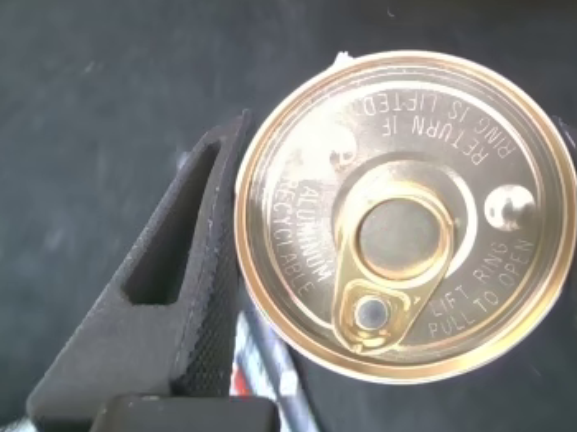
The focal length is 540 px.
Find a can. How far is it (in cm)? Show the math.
Pixel: (406, 215)
Opposite edges: (406, 51), (406, 383)
Size in pixels = 383 - 51 = 332 px
Actual size ≈ 7.3 cm
Distance = focal length × actual size / size in pixels = 540 × 7.3 / 332 = 11.9 cm
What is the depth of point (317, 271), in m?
0.12
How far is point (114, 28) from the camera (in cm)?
15.9
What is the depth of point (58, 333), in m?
0.18
